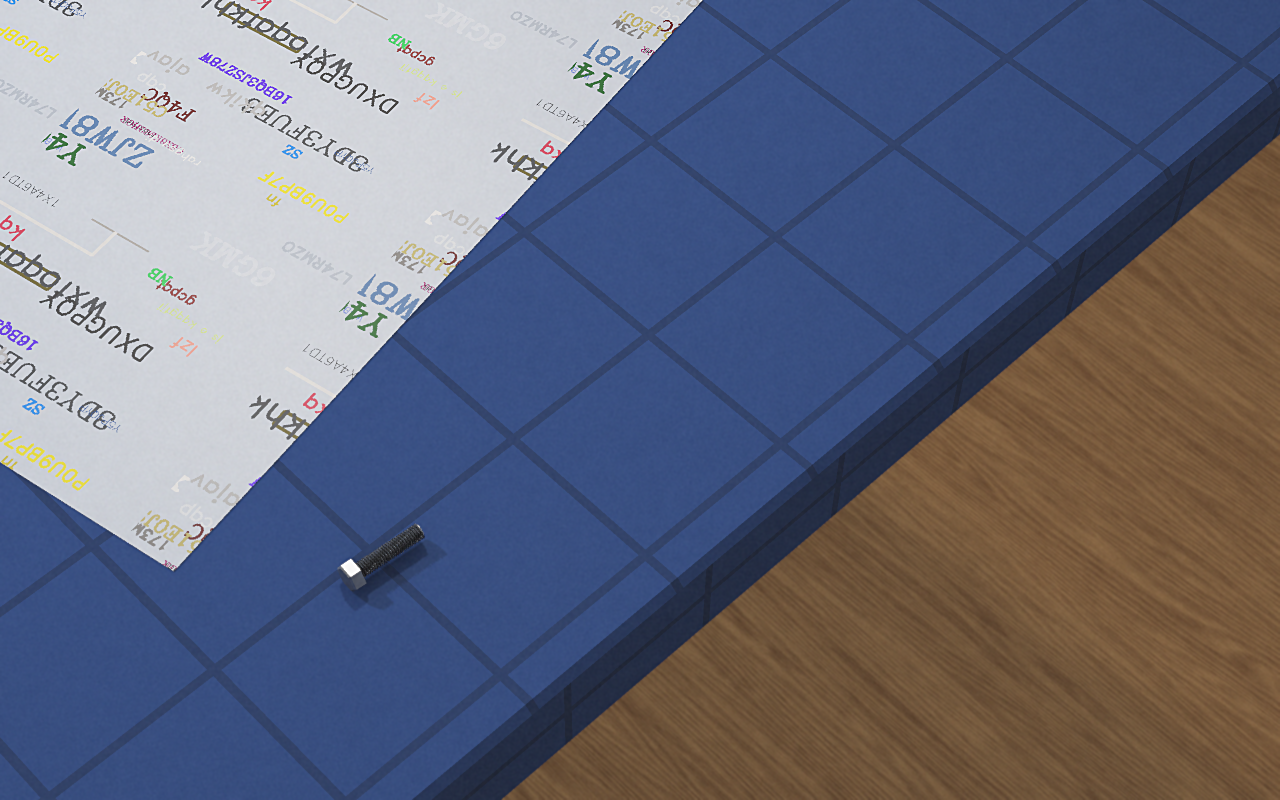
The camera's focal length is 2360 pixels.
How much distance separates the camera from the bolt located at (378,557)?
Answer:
around 20.2 in
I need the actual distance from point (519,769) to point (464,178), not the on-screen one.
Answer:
around 6.0 in
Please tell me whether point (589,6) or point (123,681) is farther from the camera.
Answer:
point (589,6)
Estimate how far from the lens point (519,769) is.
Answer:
around 20.2 in
